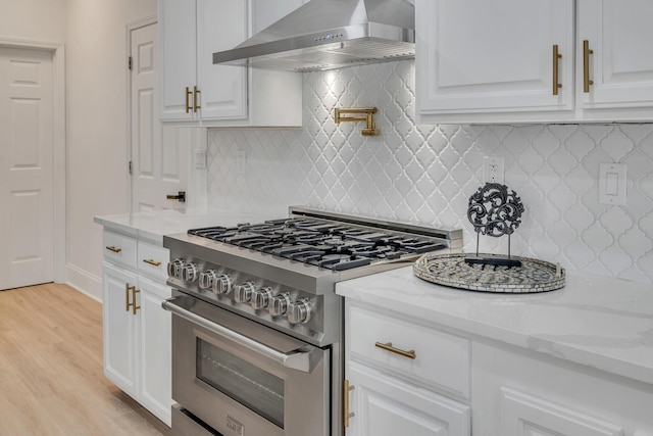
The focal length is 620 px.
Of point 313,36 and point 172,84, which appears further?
point 172,84

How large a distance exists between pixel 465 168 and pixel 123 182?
9.91 ft

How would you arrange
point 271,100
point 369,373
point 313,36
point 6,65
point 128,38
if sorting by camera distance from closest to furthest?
point 369,373, point 313,36, point 271,100, point 128,38, point 6,65

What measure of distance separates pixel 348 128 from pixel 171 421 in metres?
1.40

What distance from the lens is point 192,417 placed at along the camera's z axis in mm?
2406

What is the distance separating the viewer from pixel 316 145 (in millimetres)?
2756

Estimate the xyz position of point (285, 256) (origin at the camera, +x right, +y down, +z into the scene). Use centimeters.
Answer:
(-13, 12, 191)

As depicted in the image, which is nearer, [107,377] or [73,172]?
[107,377]

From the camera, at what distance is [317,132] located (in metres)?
2.74

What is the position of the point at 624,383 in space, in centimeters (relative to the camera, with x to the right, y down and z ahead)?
(56, 31, 117)

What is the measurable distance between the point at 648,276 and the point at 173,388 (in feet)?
5.78

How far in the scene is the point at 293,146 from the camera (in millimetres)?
2895

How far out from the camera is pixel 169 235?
2.45 m

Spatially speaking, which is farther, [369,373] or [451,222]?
[451,222]

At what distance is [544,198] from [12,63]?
4.76m

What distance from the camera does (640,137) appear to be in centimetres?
170

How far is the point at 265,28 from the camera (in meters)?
2.49

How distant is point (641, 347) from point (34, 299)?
4.83 m

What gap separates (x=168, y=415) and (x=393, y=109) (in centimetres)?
157

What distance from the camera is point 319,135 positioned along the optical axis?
273cm

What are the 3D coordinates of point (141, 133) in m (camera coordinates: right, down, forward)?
(-1.26, -0.58, 4.23)

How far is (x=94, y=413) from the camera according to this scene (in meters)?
2.96

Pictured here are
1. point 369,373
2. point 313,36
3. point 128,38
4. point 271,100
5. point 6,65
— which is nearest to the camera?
point 369,373
